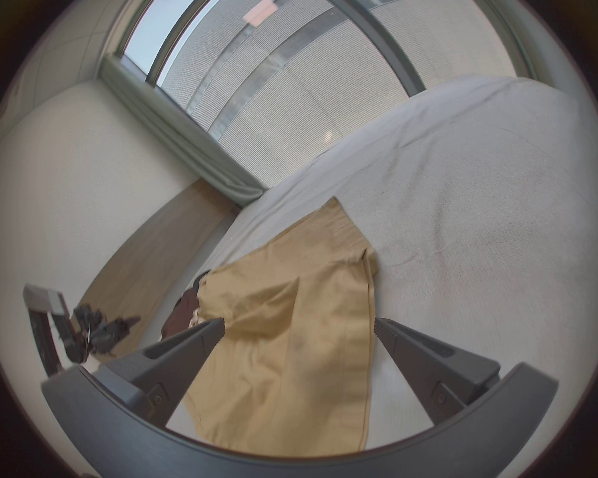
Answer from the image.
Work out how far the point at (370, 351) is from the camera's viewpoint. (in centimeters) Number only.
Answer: 11.1
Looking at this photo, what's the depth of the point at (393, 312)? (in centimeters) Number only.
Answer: 12.8
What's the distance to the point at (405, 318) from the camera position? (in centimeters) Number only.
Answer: 11.6
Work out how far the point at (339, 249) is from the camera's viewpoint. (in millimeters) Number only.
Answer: 229
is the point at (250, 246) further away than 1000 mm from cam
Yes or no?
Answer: no
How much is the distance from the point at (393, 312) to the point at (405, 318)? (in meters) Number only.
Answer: 0.013
